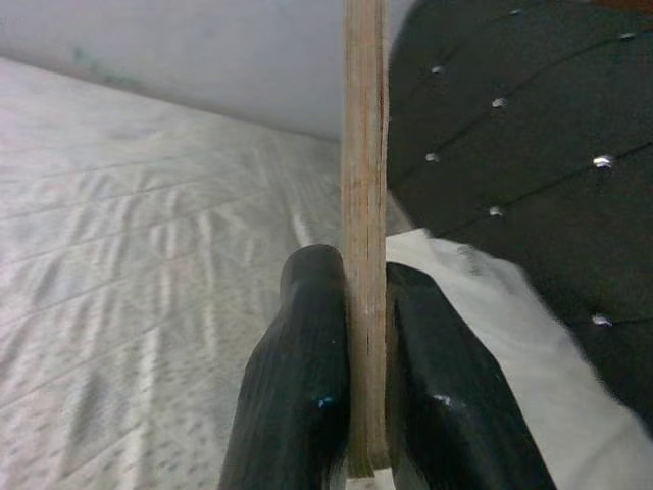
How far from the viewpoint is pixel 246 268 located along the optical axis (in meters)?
0.698

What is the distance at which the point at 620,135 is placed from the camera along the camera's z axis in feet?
2.010

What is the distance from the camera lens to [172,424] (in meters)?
0.442

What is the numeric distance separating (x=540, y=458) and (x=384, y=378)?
0.027 m

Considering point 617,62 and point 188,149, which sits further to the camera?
point 188,149

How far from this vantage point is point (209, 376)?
50.6 centimetres

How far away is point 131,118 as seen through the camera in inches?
39.66

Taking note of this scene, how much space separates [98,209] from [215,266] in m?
0.222

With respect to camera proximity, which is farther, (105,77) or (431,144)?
(105,77)

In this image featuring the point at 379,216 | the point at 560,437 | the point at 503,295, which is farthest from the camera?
the point at 503,295

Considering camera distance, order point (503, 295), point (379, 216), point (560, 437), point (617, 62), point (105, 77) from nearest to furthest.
point (379, 216) < point (560, 437) < point (503, 295) < point (617, 62) < point (105, 77)

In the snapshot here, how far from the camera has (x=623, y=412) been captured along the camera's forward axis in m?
0.468

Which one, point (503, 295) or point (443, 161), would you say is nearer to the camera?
point (503, 295)

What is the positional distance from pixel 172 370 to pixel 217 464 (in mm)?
126

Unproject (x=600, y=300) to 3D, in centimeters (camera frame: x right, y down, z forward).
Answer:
(40.0, 8.4, 61.4)

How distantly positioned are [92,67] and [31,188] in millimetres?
604

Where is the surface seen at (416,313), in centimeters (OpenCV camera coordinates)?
(1.5, 1.2, 7.1)

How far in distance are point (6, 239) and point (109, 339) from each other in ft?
0.752

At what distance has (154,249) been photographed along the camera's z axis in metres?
0.657

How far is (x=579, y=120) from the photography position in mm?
676

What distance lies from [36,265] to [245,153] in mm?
599

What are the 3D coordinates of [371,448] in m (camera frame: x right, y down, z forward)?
(0.008, 0.038, 0.076)

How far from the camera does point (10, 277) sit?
52.2 cm
